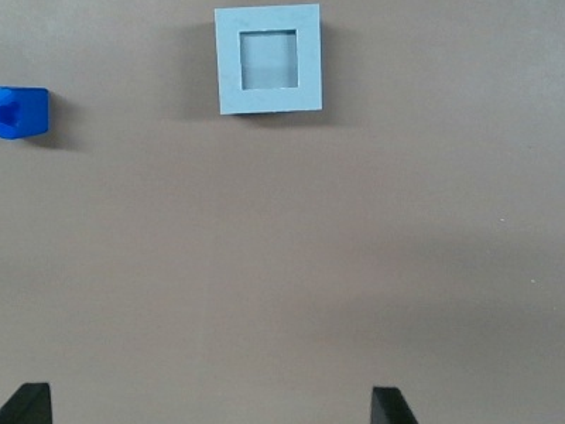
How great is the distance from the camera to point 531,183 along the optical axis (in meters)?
0.585

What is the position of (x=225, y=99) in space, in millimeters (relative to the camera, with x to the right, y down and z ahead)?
(-51, -99, 477)

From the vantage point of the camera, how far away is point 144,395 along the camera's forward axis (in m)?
0.616

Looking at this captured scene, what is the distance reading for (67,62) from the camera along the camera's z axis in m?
0.537

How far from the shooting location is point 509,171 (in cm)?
58.2

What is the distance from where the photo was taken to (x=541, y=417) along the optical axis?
642 millimetres

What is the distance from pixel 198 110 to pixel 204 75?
0.118 ft

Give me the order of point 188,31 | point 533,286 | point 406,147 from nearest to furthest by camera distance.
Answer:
point 188,31 → point 406,147 → point 533,286

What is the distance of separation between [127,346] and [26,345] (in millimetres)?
115

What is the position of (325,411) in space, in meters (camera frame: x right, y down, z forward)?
(0.048, 0.228, 0.629)

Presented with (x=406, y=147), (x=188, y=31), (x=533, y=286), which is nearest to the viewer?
(x=188, y=31)

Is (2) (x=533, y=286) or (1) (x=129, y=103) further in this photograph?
(2) (x=533, y=286)

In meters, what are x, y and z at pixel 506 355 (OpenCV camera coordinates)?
(0.250, 0.161, 0.624)

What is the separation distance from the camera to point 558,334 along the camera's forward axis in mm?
622

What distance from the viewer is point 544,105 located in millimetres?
569

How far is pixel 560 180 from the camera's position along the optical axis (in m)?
0.586

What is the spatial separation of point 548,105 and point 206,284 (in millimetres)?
404

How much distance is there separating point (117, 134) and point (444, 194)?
1.140ft

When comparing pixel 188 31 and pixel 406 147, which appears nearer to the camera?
pixel 188 31

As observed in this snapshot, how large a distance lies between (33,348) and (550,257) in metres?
0.579

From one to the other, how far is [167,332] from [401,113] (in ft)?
1.133

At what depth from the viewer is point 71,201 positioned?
567 mm

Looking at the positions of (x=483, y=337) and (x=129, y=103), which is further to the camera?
(x=483, y=337)
